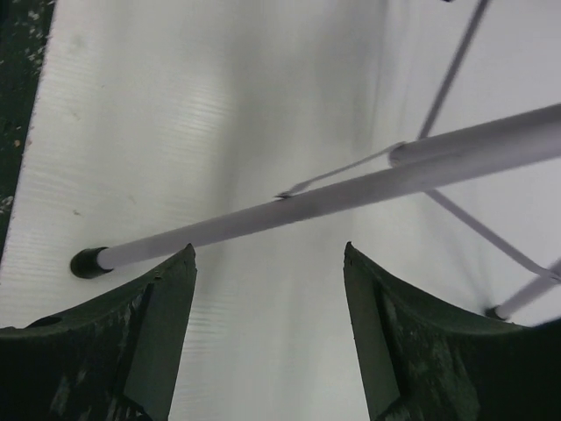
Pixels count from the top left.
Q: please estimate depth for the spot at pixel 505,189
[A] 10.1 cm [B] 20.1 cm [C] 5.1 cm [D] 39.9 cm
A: D
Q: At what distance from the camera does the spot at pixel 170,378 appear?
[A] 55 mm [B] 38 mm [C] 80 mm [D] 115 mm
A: D
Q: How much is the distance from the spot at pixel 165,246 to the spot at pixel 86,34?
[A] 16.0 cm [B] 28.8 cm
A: A
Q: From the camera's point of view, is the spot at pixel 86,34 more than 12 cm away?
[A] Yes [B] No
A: A
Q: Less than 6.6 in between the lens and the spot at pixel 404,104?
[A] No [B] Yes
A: A
